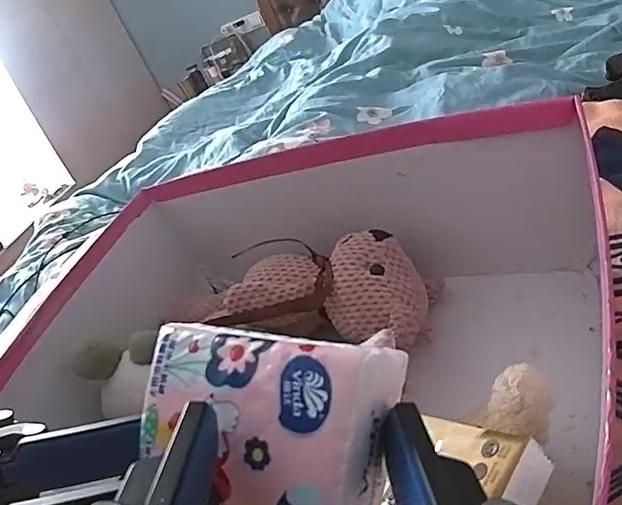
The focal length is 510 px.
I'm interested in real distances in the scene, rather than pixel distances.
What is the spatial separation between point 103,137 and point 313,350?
2793 millimetres

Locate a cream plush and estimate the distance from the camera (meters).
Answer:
[516, 403], 0.158 meters

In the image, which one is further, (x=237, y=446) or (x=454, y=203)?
(x=454, y=203)

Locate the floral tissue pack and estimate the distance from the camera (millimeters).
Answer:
(283, 432), 114 millimeters

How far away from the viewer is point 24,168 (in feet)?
7.78

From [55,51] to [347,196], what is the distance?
105.10 inches

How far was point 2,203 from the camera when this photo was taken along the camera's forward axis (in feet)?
7.48

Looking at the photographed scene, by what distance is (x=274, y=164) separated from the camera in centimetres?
29.4

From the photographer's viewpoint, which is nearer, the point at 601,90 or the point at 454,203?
the point at 454,203

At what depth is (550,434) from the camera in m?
0.20

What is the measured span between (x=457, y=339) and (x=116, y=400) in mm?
191

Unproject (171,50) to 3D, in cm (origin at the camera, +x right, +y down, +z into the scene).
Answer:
(-78.0, -115.9, 267.3)

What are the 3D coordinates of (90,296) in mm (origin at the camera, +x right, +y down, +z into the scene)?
(-142, 27, 307)

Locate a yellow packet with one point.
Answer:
(483,474)

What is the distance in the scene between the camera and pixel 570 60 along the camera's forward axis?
80.7 centimetres

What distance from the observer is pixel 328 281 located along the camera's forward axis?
265 millimetres

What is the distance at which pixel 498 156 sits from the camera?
23.3cm

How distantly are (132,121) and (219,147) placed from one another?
1.91 m

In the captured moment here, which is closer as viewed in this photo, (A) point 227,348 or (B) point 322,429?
(B) point 322,429

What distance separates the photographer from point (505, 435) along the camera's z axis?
0.14 m
